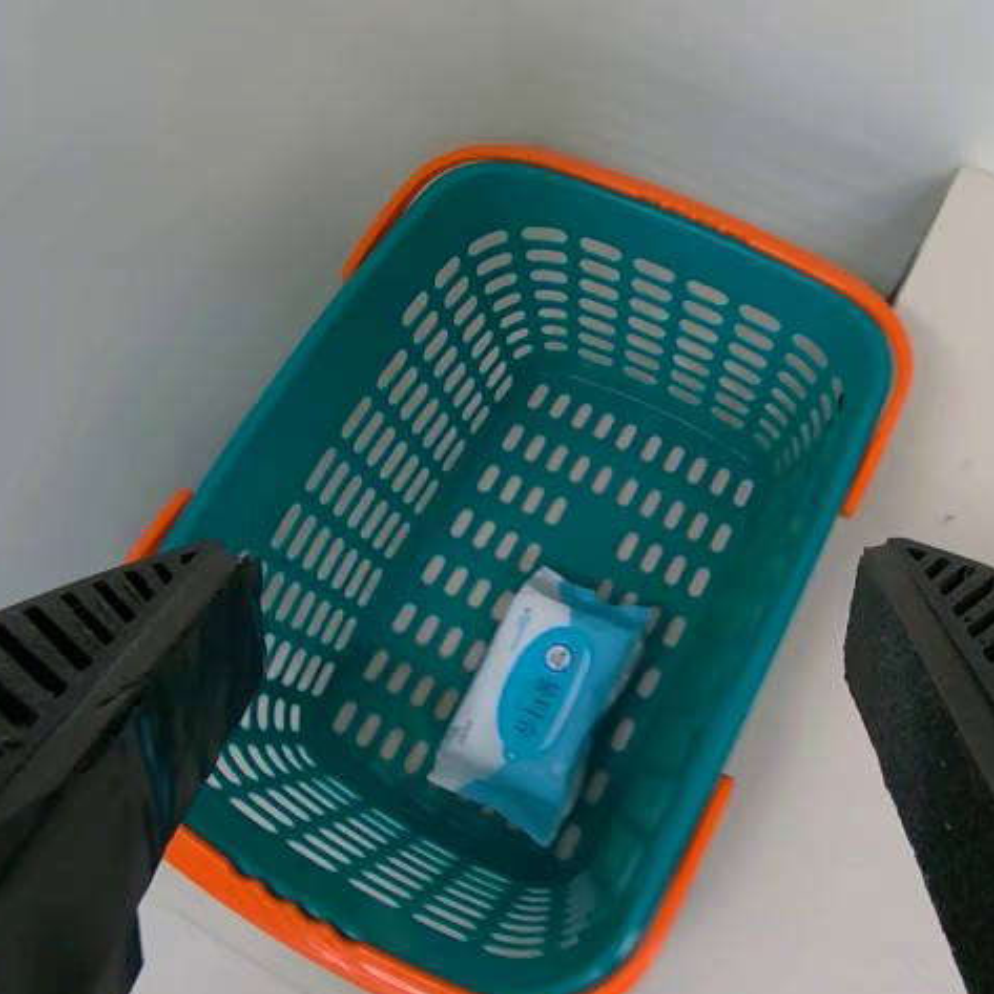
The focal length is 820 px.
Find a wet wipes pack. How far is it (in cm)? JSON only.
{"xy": [539, 705], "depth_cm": 47.7}
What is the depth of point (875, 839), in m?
0.374
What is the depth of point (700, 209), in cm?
43.7
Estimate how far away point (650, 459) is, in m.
0.587
